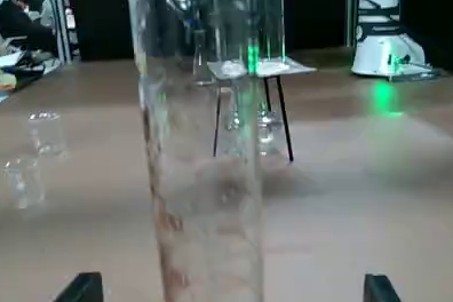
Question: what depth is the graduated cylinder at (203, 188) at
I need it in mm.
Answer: ~118 millimeters

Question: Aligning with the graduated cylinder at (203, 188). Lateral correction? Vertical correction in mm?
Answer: Left: 6 millimeters; up: 41 millimeters

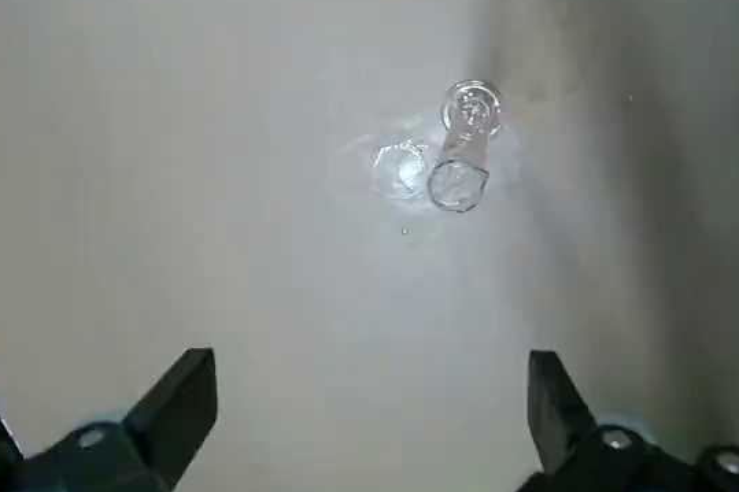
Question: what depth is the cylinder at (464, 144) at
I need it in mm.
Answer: ~519 millimeters

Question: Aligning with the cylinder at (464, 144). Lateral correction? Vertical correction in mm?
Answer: Right: 60 millimeters; up: 44 millimeters

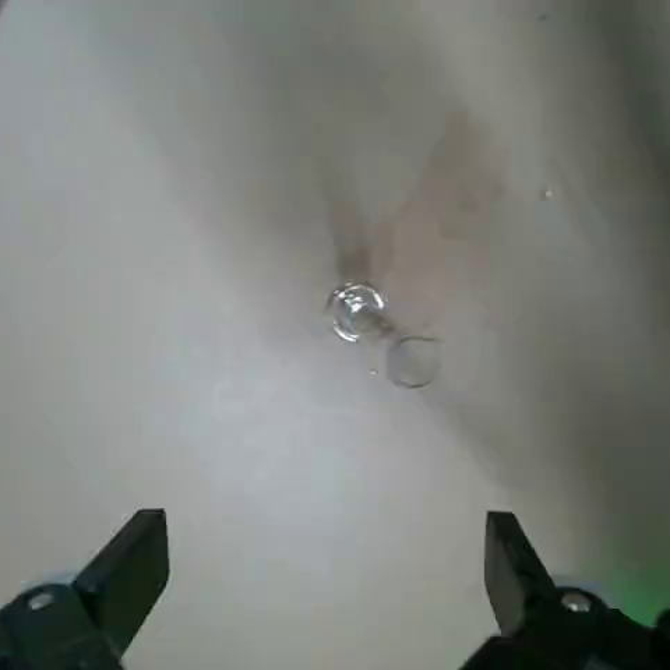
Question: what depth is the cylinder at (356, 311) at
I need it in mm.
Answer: ~538 millimeters

